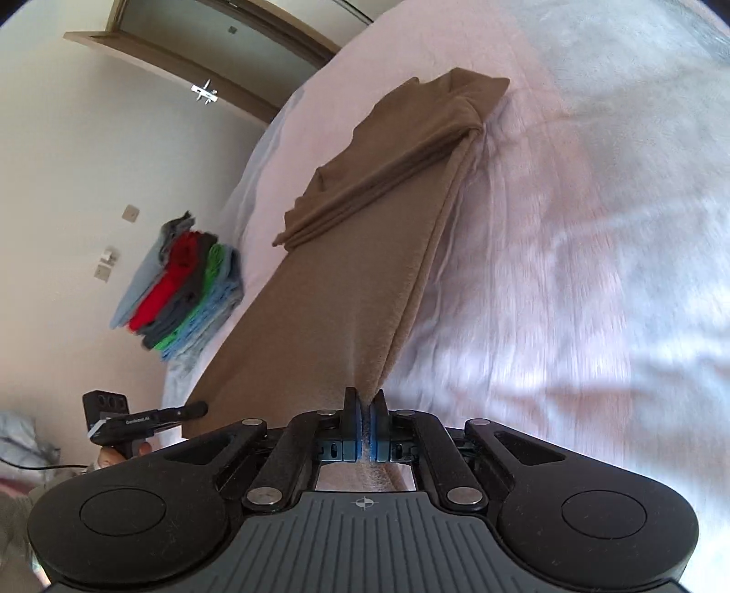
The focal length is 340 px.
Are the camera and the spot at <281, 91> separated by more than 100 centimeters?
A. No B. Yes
B
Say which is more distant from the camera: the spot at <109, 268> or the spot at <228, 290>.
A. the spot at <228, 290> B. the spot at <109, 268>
B
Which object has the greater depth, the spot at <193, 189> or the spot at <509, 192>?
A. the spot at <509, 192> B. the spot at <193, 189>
B
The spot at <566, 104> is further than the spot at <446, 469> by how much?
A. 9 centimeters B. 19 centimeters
B
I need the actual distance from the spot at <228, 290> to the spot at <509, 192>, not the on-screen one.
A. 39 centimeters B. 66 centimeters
B
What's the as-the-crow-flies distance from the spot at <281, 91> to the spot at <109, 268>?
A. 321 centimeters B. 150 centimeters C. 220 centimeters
C
